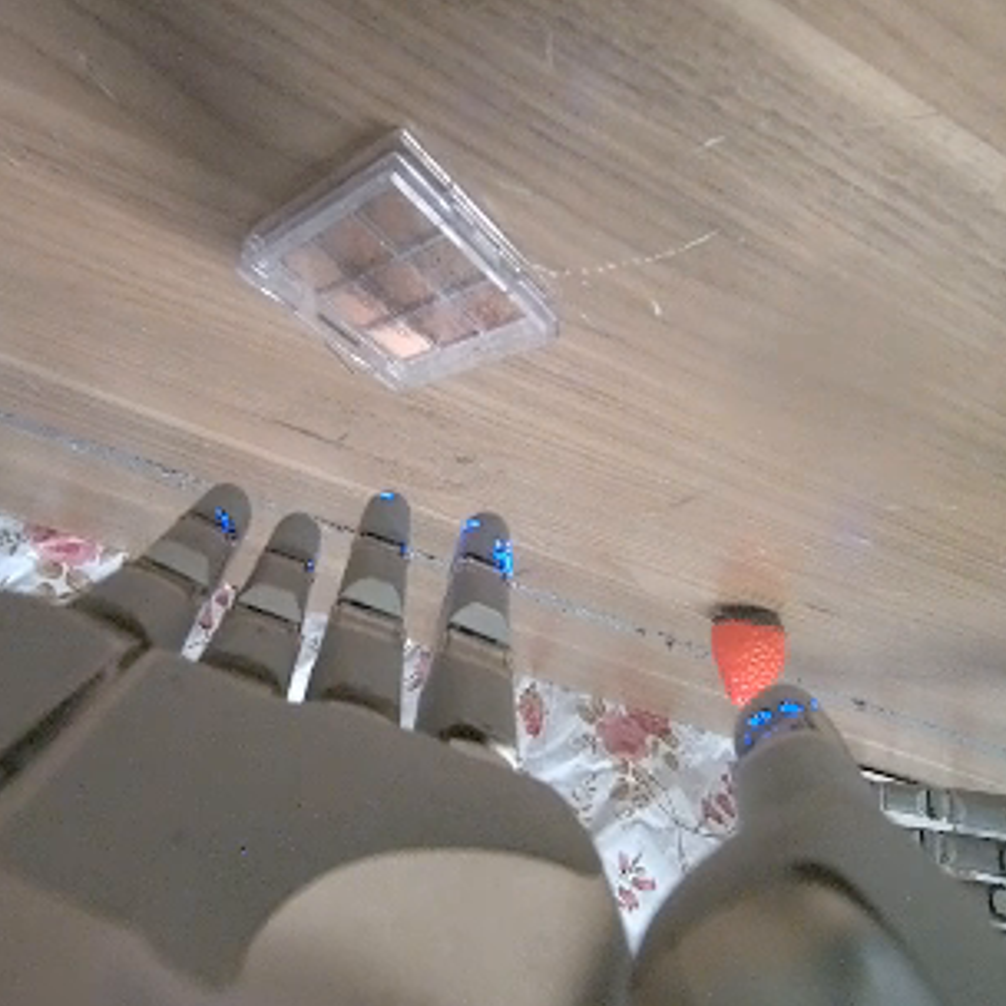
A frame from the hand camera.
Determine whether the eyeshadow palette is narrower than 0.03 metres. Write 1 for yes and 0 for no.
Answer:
0
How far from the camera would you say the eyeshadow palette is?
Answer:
0.202 metres.
